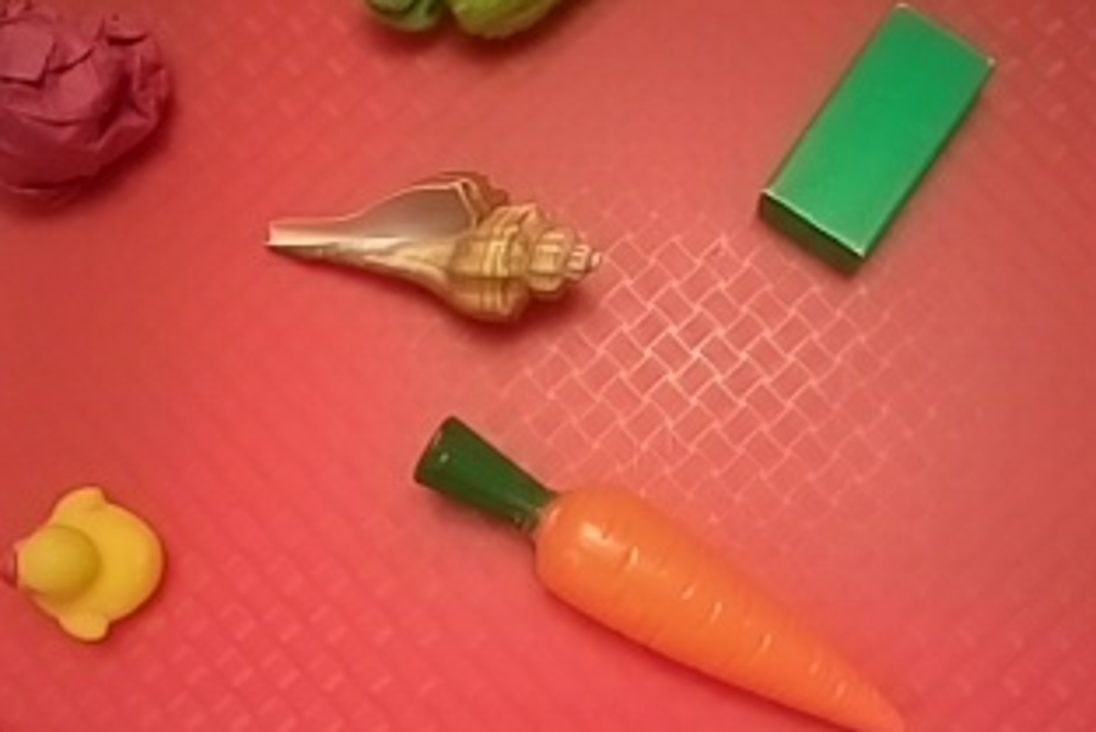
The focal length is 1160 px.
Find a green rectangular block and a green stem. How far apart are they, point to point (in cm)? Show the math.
Green rectangular block: pixel (880, 131), depth ≈ 27.8 cm
Green stem: pixel (477, 474), depth ≈ 26.4 cm
Gap across the image ≈ 12.8 cm
Depth gap = 27.8 − 26.4 = 1.4 cm
Distance = √(gap across the image² + depth gap²) = √(12.8² + 1.4²) = 12.9 cm
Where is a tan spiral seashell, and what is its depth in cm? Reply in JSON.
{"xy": [449, 243], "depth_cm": 27.0}
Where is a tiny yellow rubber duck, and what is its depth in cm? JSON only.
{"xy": [85, 562], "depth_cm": 27.2}
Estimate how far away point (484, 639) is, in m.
0.28
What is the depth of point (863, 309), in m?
0.29
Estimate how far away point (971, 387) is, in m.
0.28
